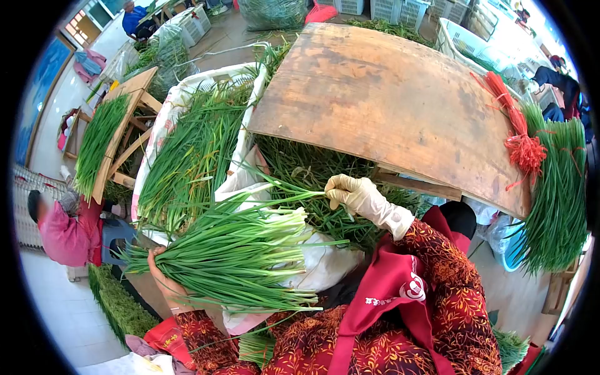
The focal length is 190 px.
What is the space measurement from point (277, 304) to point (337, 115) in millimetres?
382

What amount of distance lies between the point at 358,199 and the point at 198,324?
410 millimetres

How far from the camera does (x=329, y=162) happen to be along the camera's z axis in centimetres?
61.2

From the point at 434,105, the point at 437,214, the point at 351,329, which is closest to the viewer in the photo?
the point at 351,329

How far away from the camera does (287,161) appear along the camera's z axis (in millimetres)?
637

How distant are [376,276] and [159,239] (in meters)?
0.642

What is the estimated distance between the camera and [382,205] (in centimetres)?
32.2

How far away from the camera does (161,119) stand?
0.593 meters

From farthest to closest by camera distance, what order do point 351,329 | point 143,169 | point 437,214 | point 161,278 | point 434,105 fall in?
point 143,169, point 437,214, point 434,105, point 161,278, point 351,329

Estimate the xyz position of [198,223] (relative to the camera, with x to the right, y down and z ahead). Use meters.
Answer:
(-0.227, 0.077, 0.353)

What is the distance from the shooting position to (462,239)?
33.1cm

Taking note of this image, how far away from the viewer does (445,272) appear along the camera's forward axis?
0.811 feet

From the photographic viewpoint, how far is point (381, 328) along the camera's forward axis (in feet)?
0.792

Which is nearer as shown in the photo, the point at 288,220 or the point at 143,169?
the point at 288,220

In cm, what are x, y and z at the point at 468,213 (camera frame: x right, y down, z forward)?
(42.8, 7.0, 36.9)

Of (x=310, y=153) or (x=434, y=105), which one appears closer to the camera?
(x=434, y=105)

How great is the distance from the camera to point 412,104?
35.3 cm

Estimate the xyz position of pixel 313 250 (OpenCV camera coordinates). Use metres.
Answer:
(0.016, 0.147, 0.428)

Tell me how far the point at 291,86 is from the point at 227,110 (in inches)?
14.29

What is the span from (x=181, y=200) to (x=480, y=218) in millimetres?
1235

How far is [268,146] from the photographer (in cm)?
64.4

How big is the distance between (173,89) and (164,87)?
0.582 metres
